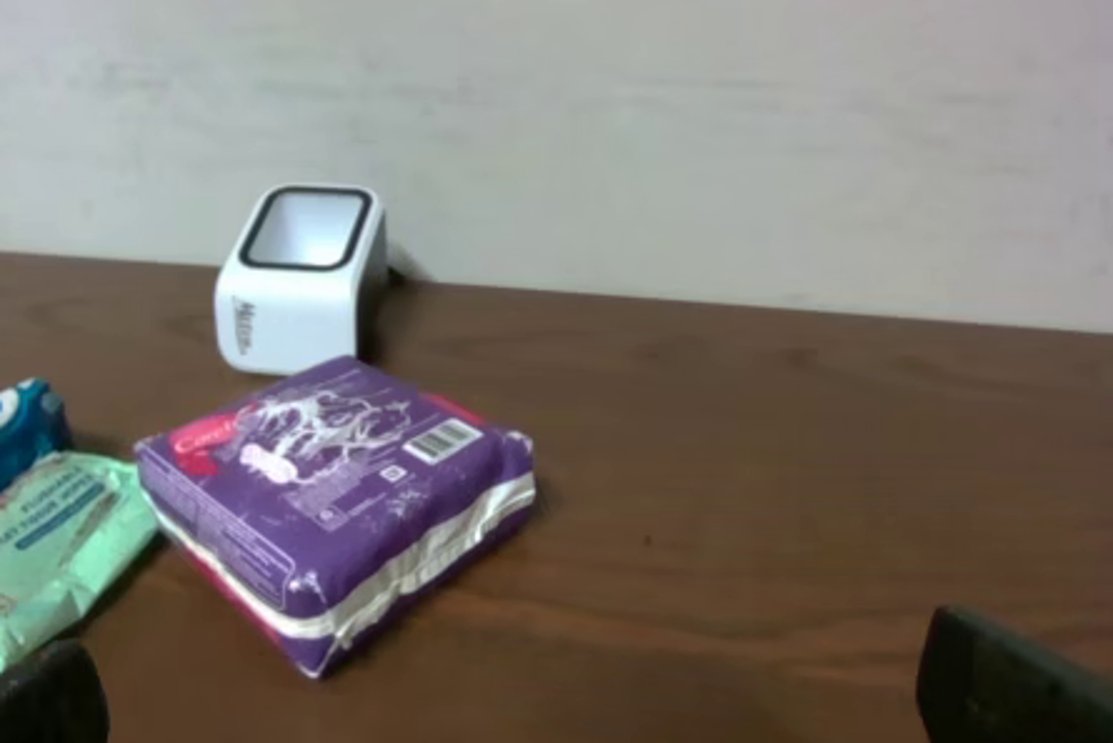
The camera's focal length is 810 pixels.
Planning a pinch grasp on the purple pack at (338, 489): how wide is it? Reply in plain English. Roughly 11.8cm.
